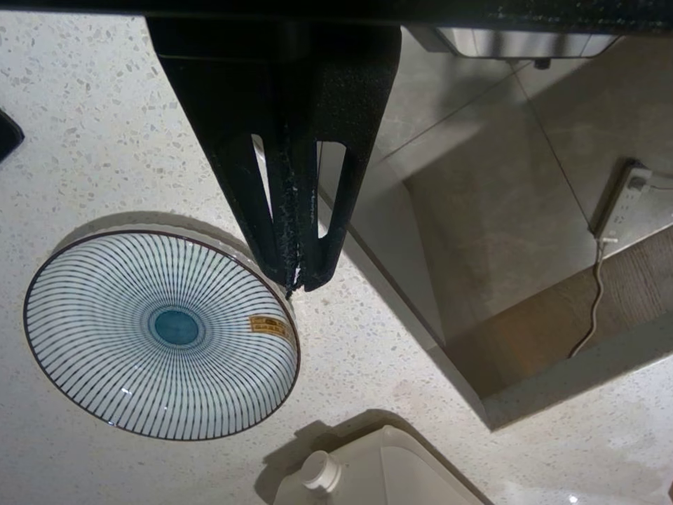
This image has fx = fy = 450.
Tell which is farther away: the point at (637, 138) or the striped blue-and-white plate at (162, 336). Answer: point at (637, 138)
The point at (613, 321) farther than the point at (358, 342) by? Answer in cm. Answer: 107.1
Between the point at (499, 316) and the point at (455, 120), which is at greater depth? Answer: point at (499, 316)
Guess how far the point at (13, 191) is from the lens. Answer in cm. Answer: 29.1
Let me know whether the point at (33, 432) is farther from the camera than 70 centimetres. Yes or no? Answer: no
